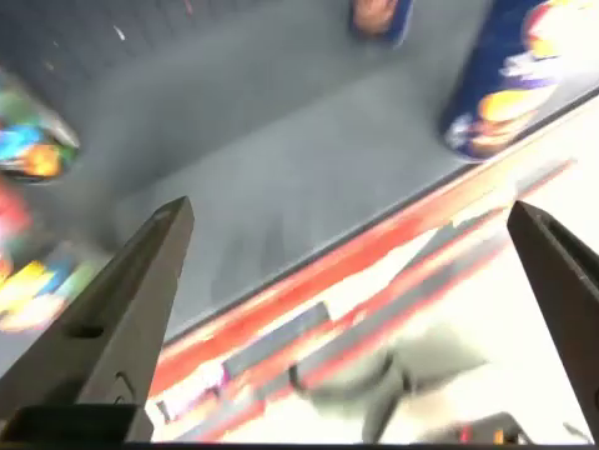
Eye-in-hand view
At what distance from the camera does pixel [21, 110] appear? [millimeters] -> 347 millimeters from the camera.
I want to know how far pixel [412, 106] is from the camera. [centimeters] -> 40.8 centimeters, roughly.
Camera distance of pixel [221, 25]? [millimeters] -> Roughly 473 millimeters.
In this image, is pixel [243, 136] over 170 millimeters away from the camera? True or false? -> true
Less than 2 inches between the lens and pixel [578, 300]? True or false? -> false
